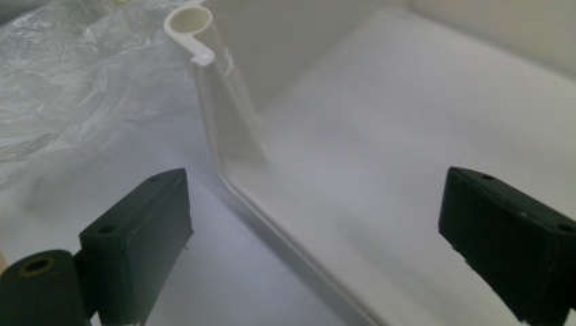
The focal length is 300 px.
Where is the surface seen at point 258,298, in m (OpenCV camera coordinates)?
(-0.013, 0.063, 0.136)

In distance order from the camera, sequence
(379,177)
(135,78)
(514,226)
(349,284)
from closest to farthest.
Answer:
(514,226)
(349,284)
(379,177)
(135,78)

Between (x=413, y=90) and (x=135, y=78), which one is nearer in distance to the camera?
(x=413, y=90)

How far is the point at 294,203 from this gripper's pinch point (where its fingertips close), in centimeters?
4.6

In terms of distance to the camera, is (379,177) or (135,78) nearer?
(379,177)

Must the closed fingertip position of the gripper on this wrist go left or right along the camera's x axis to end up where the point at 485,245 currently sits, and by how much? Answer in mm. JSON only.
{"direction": "right", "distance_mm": 43}

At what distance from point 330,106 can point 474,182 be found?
0.377 ft

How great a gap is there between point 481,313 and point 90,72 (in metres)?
0.28

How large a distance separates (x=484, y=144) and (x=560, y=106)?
0.05m

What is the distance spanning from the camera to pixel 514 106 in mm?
173

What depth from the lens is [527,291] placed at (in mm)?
65

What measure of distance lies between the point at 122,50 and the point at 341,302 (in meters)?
0.23

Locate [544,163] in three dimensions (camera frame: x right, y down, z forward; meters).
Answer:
(0.136, 0.001, 0.155)

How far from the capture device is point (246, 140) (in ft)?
0.47

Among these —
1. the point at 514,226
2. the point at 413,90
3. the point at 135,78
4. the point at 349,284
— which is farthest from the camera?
the point at 135,78

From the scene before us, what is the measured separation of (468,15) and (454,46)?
0.03 m

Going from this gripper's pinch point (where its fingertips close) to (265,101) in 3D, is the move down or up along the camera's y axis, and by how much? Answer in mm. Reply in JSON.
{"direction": "up", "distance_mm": 45}

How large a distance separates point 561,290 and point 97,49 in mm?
284

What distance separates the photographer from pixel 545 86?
178 mm

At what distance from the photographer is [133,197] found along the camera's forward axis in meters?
0.07

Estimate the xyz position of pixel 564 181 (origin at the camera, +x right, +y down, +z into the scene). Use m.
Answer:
(0.141, 0.010, 0.149)

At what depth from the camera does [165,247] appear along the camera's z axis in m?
0.08

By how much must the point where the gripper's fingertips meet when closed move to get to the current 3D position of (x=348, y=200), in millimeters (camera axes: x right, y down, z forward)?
(23, 13, 43)

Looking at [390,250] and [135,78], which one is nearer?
[390,250]

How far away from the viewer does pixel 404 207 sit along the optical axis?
151 mm

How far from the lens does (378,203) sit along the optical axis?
153mm

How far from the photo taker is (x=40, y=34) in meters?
0.24
